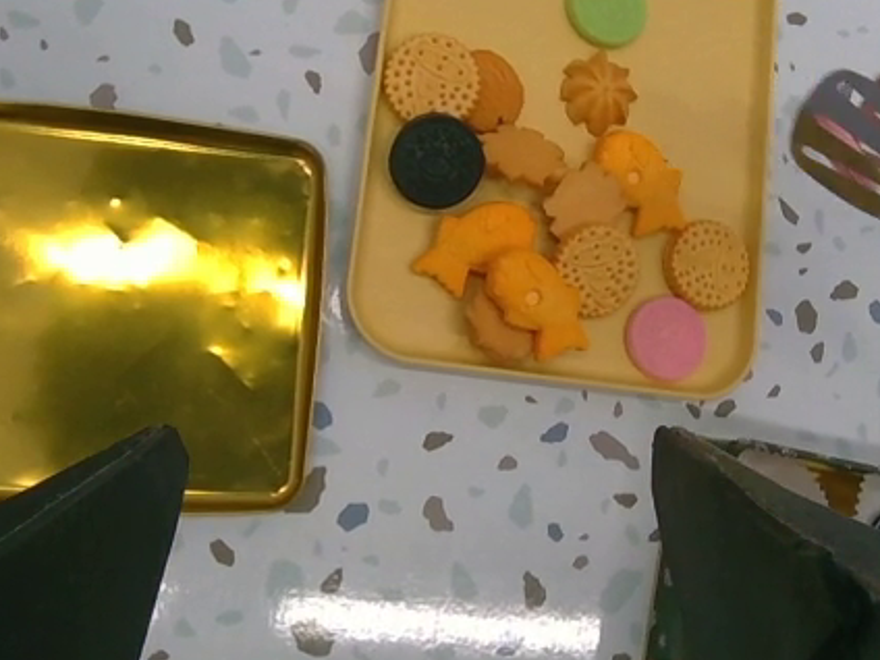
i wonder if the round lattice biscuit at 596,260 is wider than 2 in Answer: No.
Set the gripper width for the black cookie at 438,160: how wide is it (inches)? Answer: 1.8
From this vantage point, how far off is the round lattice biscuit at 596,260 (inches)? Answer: 16.0
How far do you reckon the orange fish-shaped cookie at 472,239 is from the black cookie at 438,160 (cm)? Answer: 4.1
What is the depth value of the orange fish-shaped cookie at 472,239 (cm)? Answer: 39.4
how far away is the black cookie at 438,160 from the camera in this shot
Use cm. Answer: 38.9
